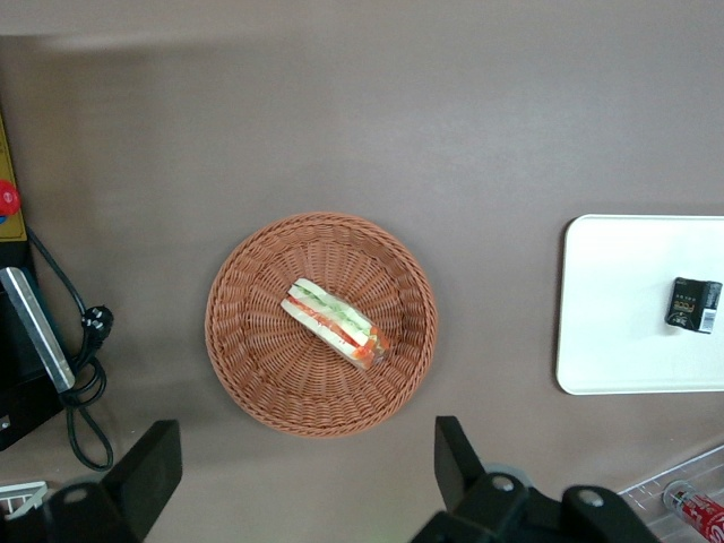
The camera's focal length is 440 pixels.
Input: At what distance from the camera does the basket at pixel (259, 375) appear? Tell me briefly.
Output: 59.6 centimetres from the camera.
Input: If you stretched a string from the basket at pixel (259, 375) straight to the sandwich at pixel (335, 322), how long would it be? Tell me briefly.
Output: 15.7 centimetres
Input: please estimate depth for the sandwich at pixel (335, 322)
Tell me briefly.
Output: Depth: 51.4 centimetres.
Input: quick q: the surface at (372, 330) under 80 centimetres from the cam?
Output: Yes.
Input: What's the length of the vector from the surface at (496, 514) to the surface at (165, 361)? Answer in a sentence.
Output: It's about 59.4 centimetres.
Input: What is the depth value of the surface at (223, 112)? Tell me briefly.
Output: Around 56.9 centimetres.
